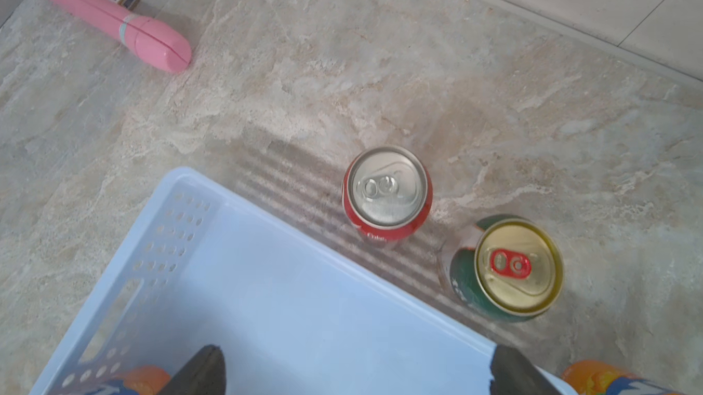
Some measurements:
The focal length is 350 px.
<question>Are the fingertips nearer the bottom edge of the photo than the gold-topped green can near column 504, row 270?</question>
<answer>Yes.</answer>
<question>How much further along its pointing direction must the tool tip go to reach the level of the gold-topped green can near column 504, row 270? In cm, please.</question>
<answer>It's 11 cm.</answer>
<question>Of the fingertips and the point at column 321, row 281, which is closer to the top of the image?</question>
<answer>The point at column 321, row 281 is closer to the top edge than the fingertips.</answer>
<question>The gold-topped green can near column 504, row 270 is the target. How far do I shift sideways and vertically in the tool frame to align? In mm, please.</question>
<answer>Move the gripper 91 mm right and 66 mm down.</answer>
